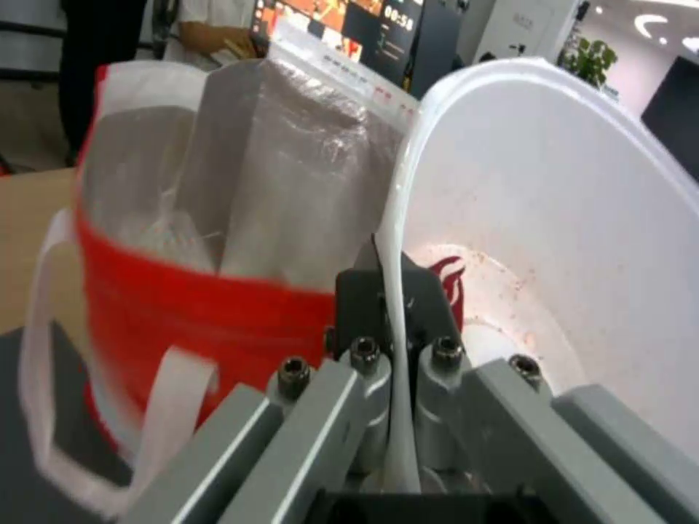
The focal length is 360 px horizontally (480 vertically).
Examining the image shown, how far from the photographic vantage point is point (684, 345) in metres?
0.20

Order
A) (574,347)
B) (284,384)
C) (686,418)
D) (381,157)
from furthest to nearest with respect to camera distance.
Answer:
(381,157) > (574,347) > (686,418) > (284,384)

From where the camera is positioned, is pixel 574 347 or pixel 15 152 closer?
pixel 574 347

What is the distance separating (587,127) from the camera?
0.20 metres

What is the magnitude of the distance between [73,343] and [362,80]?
415 millimetres

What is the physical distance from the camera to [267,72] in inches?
14.74

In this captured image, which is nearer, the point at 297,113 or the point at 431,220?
the point at 431,220

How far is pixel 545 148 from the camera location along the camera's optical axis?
0.21 metres

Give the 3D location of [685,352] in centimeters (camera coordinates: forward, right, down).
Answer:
(19.6, 18.8, 3.8)

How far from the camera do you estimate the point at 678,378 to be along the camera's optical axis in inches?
7.75

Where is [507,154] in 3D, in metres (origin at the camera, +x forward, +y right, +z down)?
(0.209, 0.094, -0.048)

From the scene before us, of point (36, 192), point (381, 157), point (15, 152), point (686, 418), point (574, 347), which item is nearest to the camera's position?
point (686, 418)

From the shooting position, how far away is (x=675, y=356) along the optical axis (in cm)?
19.9

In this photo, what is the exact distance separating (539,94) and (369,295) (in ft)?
0.46

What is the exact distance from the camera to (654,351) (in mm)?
205

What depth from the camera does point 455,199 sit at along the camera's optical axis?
0.717 ft

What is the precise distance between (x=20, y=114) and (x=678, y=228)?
9.120ft

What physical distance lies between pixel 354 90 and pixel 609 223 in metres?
0.25

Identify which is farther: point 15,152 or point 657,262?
point 15,152

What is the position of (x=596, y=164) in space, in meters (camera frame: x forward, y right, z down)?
(0.206, 0.145, -0.043)

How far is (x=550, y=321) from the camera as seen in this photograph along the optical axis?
0.24 meters

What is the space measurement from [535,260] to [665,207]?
6.9cm

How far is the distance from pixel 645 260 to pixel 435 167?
13.2 centimetres
